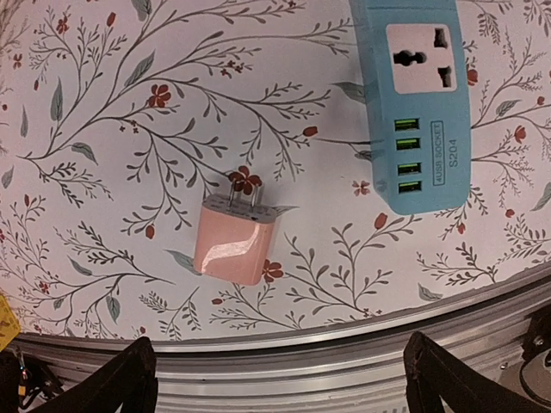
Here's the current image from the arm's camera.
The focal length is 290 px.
Depth-wise, along the approach, the teal power strip lies in front of the fingers by 7.1 cm.
In the left-right direction, the teal power strip is displaced from the claw by 6.1 cm to the right.
To line up on the teal power strip, the camera view shows the gripper should go up.
